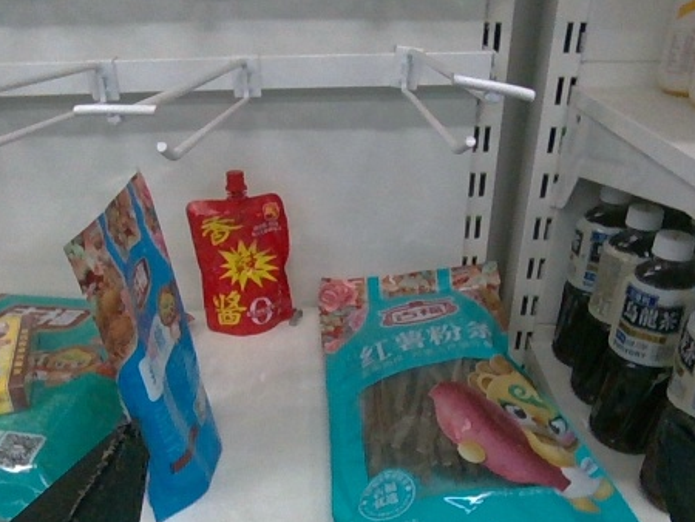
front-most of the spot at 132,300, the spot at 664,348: the spot at 132,300
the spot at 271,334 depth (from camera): 67.5 cm
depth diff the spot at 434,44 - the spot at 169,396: 18.8 cm
